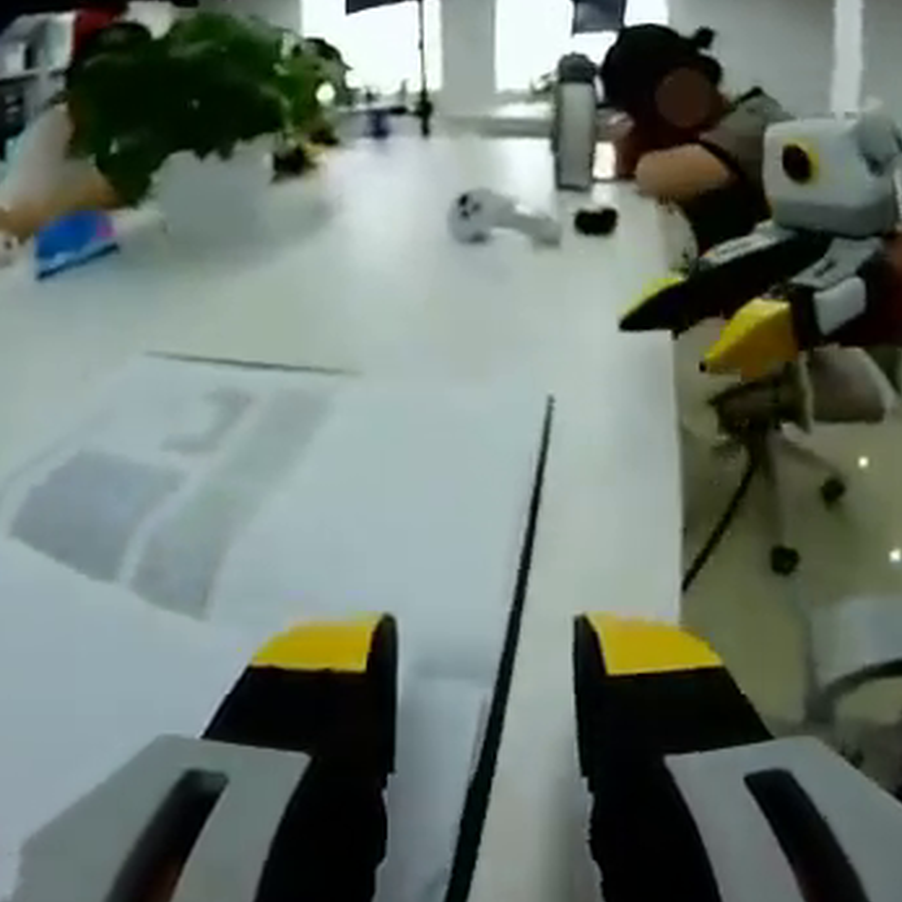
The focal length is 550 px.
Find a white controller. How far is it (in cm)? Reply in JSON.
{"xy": [482, 209], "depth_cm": 57.9}
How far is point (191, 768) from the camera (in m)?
0.049
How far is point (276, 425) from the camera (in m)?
0.279
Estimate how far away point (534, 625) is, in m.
0.184
